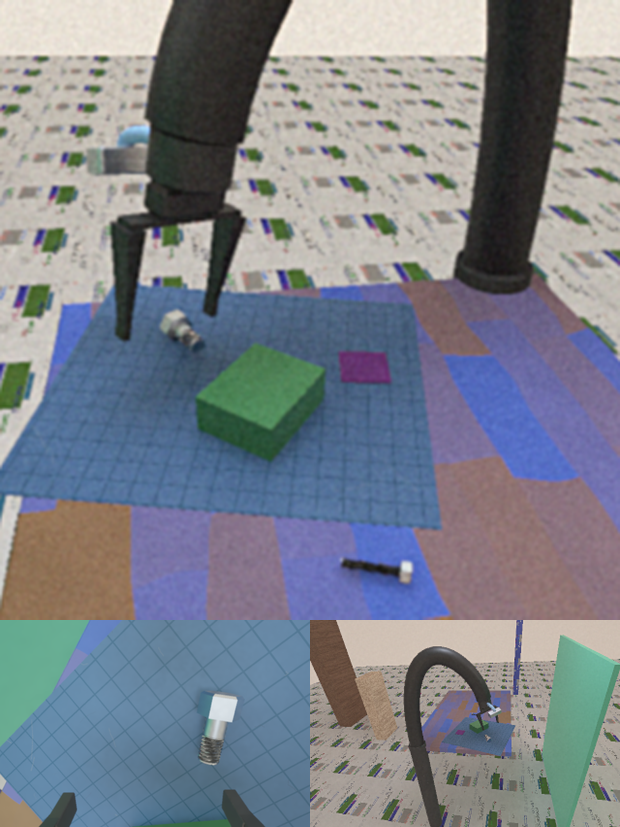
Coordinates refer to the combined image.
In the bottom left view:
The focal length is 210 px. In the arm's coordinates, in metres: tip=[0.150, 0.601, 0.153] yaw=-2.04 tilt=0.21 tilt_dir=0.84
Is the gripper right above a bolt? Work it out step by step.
Bolt: at (217, 722)
Spot straight below the gripper: (161, 760)
Offset right in the picture ≈ 0.041 m
Offset up in the picture ≈ 0.038 m
Picture right, in the arm's axes = (cos(yaw), sin(yaw)) = (cos(-2.04), sin(-2.04)) = (-0.452, -0.892)
Picture up, in the arm's axes = (-sin(yaw), cos(yaw)) = (0.892, -0.452)
Move = offset right × picture right + offset up × picture up = 0.041 × (-0.452, -0.892) + 0.038 × (0.892, -0.452) = (0.015, -0.054) m
Goal = tip + move = (0.150, 0.601) + (0.015, -0.054) = (0.165, 0.547) m
Distance to move = √(0.015² + (-0.054)²) = 0.056 m
Lined up (within 0.02 m)? 0.056 ≥ 0.02, so no
